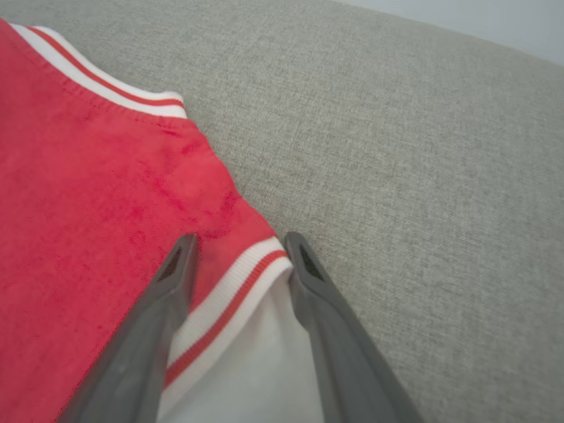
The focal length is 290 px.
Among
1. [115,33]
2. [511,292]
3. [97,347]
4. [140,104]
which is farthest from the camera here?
[115,33]

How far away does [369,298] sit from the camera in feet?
0.325

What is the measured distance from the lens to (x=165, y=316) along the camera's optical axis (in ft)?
0.236

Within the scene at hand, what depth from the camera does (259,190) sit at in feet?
0.379

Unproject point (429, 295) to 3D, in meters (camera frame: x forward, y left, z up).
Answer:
(0.102, -0.051, -0.029)

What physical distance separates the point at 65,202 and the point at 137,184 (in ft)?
0.091

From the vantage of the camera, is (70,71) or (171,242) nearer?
(171,242)

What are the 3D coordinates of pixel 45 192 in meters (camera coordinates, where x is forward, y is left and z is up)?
(0.102, 0.092, 0.008)

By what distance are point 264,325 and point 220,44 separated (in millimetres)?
150

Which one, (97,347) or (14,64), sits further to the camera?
(14,64)

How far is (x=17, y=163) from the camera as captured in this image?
0.346 ft

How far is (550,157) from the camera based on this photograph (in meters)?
0.140

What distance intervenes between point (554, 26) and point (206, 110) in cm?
24.0

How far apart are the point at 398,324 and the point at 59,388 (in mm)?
109

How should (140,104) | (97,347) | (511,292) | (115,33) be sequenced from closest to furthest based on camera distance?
(97,347)
(511,292)
(140,104)
(115,33)

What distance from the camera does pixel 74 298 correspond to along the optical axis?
8.7cm

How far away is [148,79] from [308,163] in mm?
92

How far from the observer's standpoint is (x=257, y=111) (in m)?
0.137

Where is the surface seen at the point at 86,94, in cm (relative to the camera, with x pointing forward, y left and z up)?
(12.6, 9.0, 5.5)

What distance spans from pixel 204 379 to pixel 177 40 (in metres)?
0.171

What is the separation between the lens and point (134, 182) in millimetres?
109

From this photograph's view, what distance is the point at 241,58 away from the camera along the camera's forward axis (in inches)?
6.16

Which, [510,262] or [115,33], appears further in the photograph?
[115,33]
